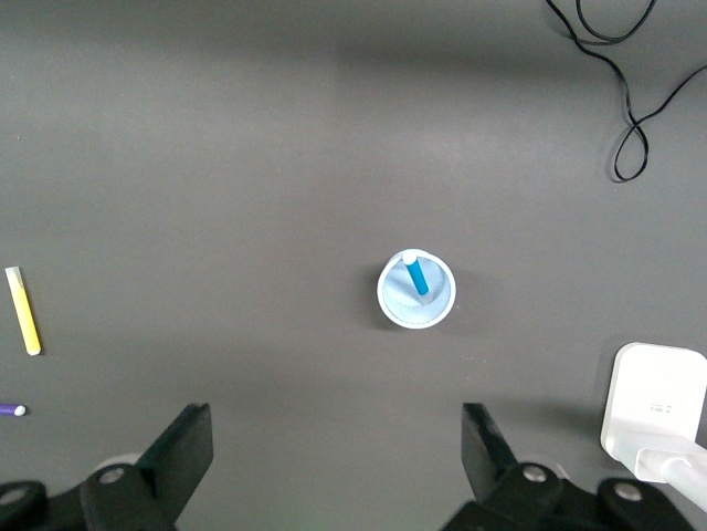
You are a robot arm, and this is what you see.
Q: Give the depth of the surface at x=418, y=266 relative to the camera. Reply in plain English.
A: It's about 19.6 inches away.
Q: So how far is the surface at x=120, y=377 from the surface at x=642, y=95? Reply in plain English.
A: They're about 32.6 inches apart.
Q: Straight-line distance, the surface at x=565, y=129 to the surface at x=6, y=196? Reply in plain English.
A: Around 31.0 inches.
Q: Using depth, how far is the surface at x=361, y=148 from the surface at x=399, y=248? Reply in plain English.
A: roughly 5.7 inches
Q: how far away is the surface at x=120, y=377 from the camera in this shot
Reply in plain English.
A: Roughly 24.9 inches.
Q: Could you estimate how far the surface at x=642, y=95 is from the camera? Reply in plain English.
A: The surface at x=642, y=95 sits about 21.8 inches away.
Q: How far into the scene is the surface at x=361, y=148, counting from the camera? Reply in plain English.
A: 22.8 inches from the camera.
